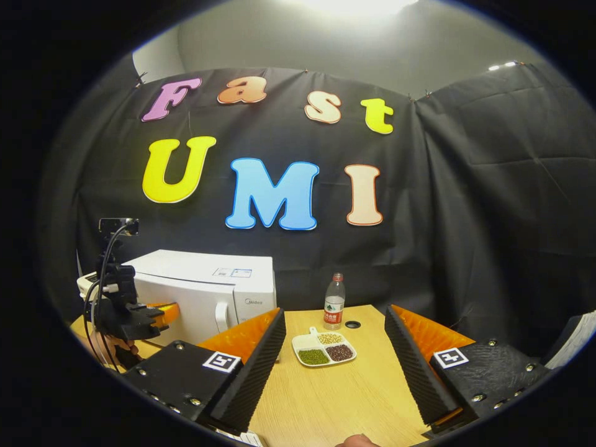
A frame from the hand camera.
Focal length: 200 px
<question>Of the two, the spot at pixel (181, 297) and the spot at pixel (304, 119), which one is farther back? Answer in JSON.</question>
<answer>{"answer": "spot at pixel (304, 119)"}</answer>
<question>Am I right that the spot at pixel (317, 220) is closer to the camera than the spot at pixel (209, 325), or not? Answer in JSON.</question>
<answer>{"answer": false}</answer>
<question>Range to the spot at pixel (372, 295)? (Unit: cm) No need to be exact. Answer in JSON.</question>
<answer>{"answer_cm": 74}</answer>
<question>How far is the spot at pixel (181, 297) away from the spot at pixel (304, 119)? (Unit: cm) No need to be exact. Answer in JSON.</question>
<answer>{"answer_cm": 84}</answer>
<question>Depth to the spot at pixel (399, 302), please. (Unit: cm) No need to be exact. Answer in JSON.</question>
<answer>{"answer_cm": 74}</answer>
